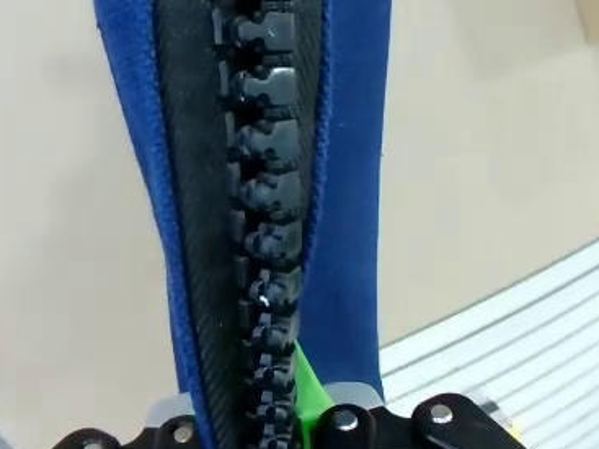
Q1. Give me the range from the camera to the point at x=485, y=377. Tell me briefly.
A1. 58.6 cm.

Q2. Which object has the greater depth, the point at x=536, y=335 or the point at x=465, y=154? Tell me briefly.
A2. The point at x=536, y=335, by depth.

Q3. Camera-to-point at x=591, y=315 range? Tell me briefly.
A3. 60.0 cm.

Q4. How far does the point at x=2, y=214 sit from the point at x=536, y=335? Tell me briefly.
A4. roughly 51.7 cm

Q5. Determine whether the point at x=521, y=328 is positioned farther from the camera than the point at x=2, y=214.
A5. Yes

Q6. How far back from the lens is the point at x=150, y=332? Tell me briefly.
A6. Depth: 36.3 cm.

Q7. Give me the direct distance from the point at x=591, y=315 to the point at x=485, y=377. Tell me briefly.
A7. It's about 14.2 cm.

